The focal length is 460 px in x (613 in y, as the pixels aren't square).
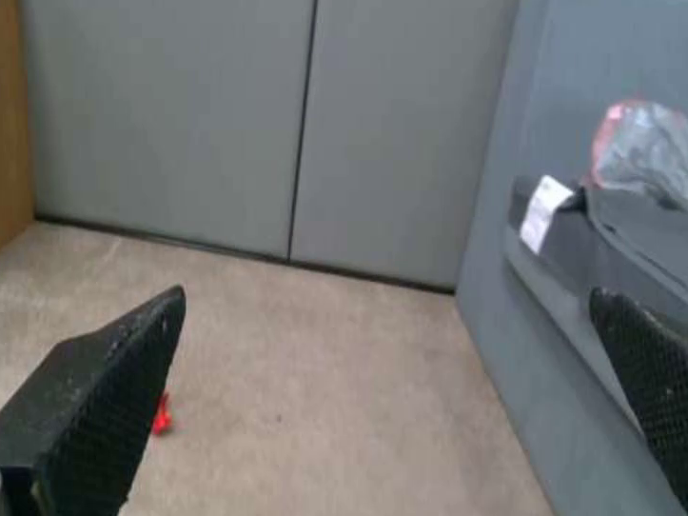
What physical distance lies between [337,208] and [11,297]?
66.9cm

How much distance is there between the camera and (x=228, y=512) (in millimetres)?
556

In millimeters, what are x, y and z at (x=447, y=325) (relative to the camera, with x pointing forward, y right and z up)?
(1091, 247, -120)

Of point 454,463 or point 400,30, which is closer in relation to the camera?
point 454,463

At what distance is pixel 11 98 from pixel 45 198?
0.626ft

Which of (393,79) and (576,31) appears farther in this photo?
(393,79)

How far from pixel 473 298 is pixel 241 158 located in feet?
1.909

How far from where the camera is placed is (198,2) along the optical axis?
0.975 metres

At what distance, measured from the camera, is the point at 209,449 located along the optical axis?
63.2 cm

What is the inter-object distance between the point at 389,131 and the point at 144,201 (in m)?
0.586

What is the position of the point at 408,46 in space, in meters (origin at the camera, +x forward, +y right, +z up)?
(1.031, 0.143, 0.349)

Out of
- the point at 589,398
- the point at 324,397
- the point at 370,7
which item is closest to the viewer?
the point at 589,398

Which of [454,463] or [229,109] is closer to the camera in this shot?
[454,463]

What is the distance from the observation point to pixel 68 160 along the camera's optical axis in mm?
1047

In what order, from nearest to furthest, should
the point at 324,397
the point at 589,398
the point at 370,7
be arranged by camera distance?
the point at 589,398 < the point at 324,397 < the point at 370,7

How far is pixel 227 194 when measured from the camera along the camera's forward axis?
3.608 ft

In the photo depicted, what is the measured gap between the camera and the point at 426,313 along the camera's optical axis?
3.650 feet

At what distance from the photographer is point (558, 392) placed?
2.285 feet

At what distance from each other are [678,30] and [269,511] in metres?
0.985

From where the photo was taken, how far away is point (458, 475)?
69.5cm

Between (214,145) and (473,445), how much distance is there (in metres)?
0.731

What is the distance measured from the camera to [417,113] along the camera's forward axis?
1077 mm

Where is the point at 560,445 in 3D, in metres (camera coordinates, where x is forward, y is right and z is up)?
(0.678, 0.325, -0.211)
